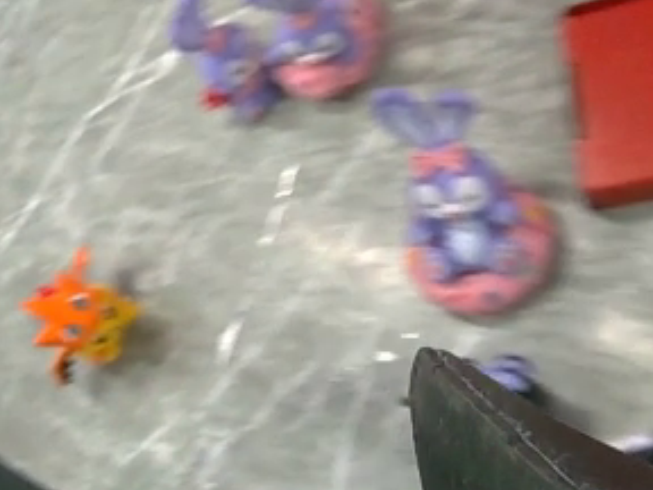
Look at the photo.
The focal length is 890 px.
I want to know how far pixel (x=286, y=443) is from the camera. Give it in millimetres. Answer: 425 mm
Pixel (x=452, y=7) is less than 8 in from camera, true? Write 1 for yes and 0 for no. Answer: 0
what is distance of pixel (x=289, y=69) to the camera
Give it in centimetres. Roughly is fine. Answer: 45 cm
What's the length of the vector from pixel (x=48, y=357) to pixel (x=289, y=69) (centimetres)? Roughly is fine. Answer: 22 cm
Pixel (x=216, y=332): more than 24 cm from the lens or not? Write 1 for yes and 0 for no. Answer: 1
